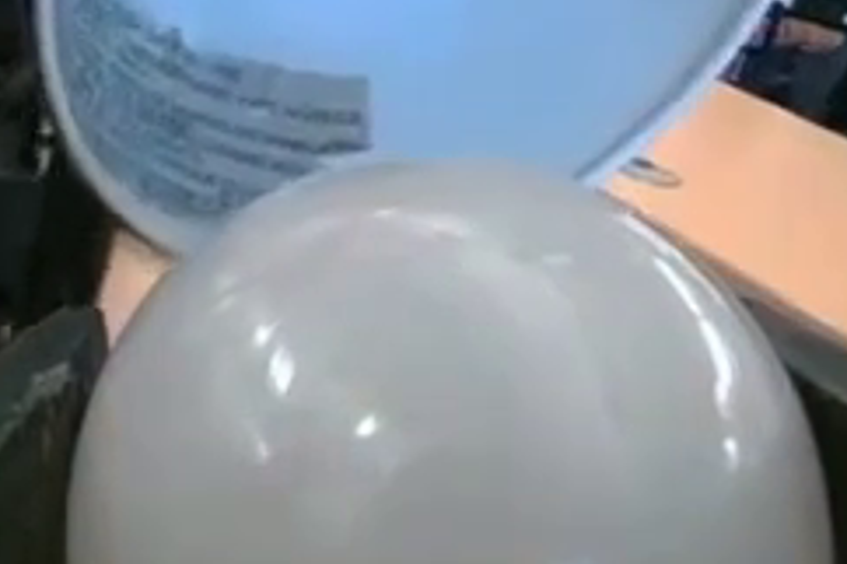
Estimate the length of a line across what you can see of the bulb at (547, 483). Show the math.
Actual span ≈ 5.4 cm
Endpoints: (75, 483), (820, 483)
Span in pixels = 820 − 75 = 745 px
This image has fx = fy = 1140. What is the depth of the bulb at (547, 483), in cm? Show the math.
Depth = focal length × actual span ÷ span in pixels = 1140 × 5.4 ÷ 745 = 8.3 cm
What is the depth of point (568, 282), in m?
0.08
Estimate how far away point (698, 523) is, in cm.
7.6
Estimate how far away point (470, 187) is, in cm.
9.2
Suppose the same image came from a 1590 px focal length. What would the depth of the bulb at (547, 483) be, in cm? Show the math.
Depth = focal length × actual span ÷ span in pixels = 1590 × 5.4 ÷ 745 = 11.5 cm
